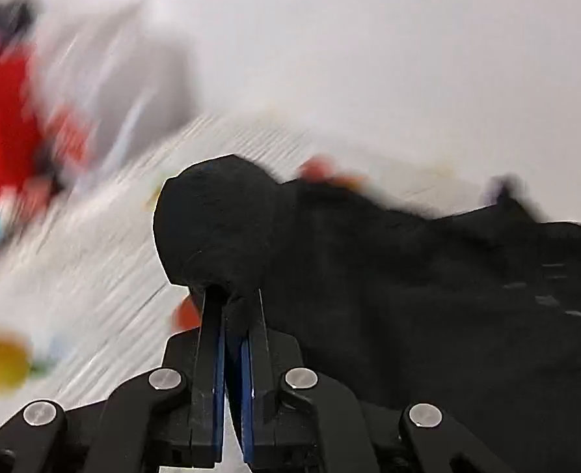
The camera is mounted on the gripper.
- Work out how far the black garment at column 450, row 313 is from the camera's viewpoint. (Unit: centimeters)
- approximately 27.7 cm
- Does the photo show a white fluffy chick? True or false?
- false
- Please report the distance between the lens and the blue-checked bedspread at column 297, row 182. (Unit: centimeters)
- I can't tell, because I don't see any blue-checked bedspread.
